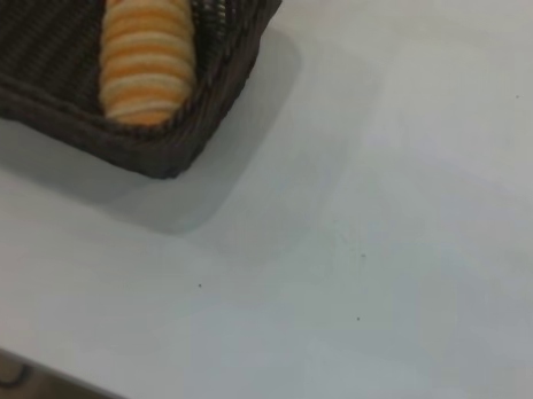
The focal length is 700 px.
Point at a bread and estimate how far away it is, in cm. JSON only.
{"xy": [147, 48], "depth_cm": 45.9}
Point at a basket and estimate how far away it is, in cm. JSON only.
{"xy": [20, 57], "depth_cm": 52.0}
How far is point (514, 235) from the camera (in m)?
0.474
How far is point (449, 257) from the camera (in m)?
0.466
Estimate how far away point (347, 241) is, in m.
0.470
